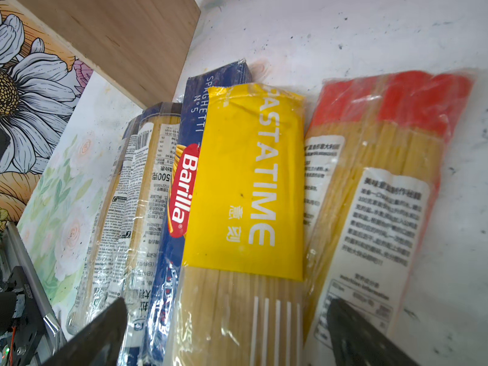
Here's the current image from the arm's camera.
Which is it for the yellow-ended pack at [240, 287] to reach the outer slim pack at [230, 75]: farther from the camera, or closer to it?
farther
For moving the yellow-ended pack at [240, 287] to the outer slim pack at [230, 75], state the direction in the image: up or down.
up
